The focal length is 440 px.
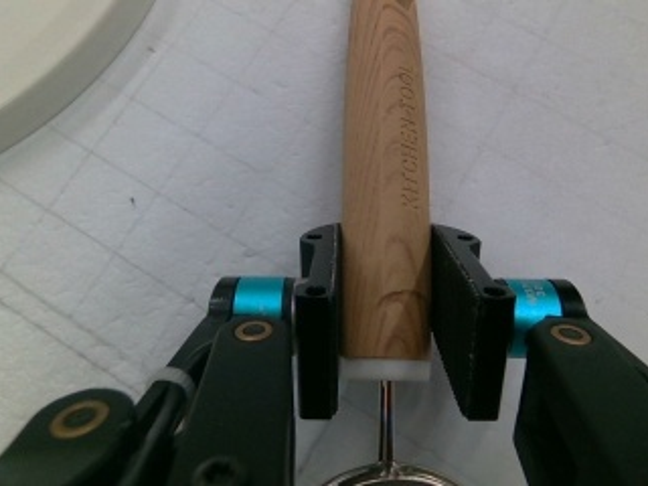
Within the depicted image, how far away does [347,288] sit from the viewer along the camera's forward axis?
3.23 inches

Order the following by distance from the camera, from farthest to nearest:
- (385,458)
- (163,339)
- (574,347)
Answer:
(163,339), (385,458), (574,347)

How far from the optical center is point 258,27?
13.2cm

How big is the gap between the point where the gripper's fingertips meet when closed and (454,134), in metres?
0.045

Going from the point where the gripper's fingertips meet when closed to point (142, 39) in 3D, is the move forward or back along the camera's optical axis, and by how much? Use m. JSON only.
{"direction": "forward", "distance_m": 0.020}

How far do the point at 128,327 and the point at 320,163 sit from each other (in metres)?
0.067

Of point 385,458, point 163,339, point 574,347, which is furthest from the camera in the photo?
point 163,339

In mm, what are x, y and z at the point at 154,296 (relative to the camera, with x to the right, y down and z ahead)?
(-45, 14, 118)

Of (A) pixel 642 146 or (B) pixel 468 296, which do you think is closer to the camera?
(B) pixel 468 296

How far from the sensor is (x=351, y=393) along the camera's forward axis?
10.4 centimetres

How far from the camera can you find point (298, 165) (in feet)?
0.400

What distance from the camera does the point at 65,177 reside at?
0.419 feet

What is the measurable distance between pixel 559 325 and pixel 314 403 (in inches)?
1.60

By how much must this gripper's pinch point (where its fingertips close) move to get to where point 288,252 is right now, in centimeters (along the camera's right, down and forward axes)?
(-2.4, -0.5, 0.4)

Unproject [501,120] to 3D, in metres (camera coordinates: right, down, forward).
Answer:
(0.051, -0.035, 0.123)

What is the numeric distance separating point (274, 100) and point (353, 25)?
0.031 metres

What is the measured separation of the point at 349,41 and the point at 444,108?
0.108 ft

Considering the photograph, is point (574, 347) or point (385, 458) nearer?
point (574, 347)

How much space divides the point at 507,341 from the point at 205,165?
9.1cm

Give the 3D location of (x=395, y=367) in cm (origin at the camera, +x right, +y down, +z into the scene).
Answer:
(1.3, 2.2, 7.7)

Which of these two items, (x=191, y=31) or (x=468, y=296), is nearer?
(x=468, y=296)

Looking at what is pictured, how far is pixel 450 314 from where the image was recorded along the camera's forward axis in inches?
2.91

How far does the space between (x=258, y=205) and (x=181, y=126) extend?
33 millimetres

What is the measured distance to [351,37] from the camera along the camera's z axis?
12.0cm

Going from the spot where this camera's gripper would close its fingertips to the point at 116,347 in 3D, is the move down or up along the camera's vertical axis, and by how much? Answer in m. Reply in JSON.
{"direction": "down", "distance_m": 0.020}

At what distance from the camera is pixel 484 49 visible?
0.128 m

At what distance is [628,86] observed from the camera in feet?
0.406
